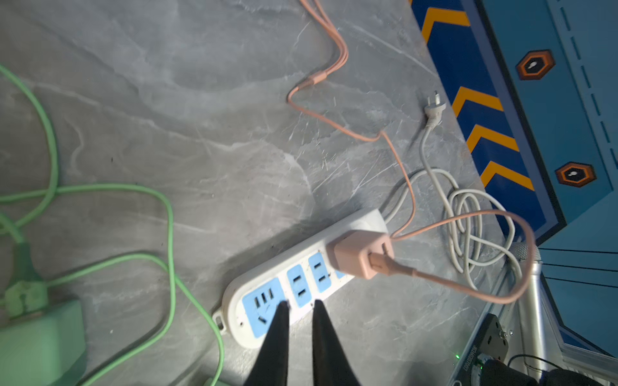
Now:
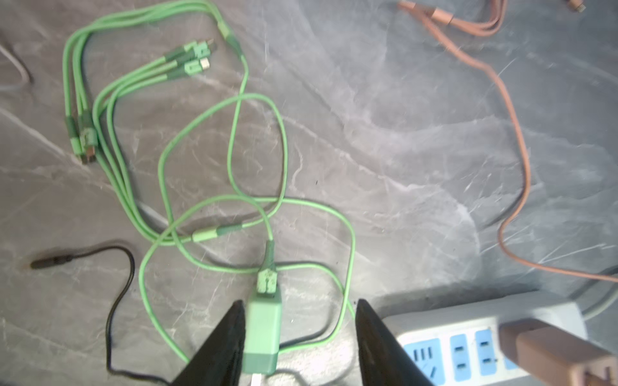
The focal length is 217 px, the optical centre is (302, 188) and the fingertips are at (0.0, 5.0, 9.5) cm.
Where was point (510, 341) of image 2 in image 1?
[332, 254]
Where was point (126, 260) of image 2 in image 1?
out of view
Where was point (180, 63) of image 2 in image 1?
out of view
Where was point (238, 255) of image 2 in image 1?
out of view
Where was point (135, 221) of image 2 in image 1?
out of view
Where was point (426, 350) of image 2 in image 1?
[267, 292]
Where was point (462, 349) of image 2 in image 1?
[300, 278]
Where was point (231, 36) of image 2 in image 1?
out of view
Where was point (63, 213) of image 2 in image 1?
out of view
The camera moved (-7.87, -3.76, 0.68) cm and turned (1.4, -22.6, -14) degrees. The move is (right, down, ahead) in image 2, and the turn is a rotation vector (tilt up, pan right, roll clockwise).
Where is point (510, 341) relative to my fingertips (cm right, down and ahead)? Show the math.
Match in image 1: (332, 254)
Lens distortion: small
Without the rotation = (332, 254) rotated by (-1.4, 22.6, 14) degrees = (408, 286)
Parallax in x = 408 - 510 = -102 px
Pixels from centre = 408 - 302 = 106 px
Depth = (focal length · move right - pixels from centre · move ahead) / parallax = (217 · (-7.87) - 106 · 0.68) / (-102) = (-1707.79 - 72.08) / (-102) = -1779.87 / (-102) = 17.4 cm
Right of the camera ≈ 16.7 cm
Down from the camera ≈ 11.4 cm
From the fingertips = (right, down, depth) - fingertips = (16.7, 11.4, 17.4) - (0.0, 5.0, 9.5) = (16.7, 6.4, 7.9) cm
Would closing now pinch that exact spot? no
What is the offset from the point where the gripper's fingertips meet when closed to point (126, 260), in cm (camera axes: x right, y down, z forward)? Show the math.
Match in image 1: out of view, so can't triangulate
Depth by eye ≈ 18.2 cm
Right of the camera ≈ -14.8 cm
Down from the camera ≈ 5.6 cm
From the fingertips = (right, down, depth) - fingertips = (-14.8, 5.6, 18.2) - (0.0, 5.0, 9.5) = (-14.8, 0.6, 8.7) cm
Would closing now pinch that exact spot? no
